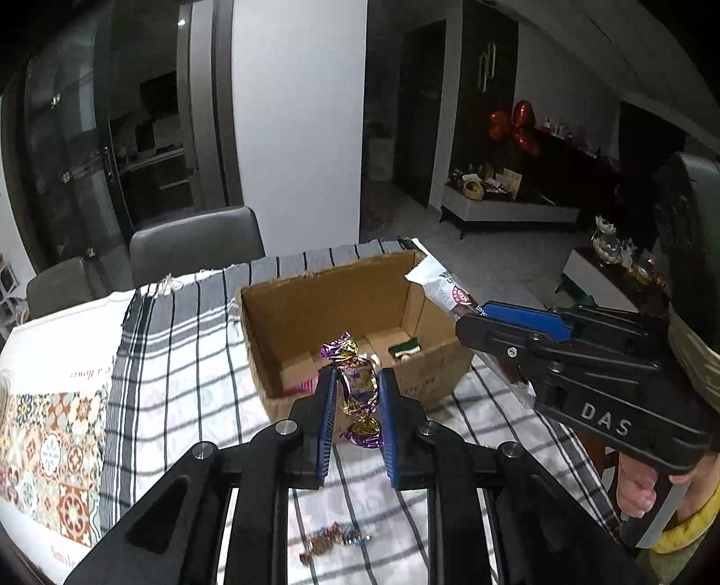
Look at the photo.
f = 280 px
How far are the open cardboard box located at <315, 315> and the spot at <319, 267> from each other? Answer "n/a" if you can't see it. approx 26.0 cm
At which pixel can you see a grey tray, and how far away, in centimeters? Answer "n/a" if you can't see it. n/a
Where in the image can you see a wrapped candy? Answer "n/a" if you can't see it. <333, 538>
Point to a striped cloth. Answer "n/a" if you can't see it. <180, 360>
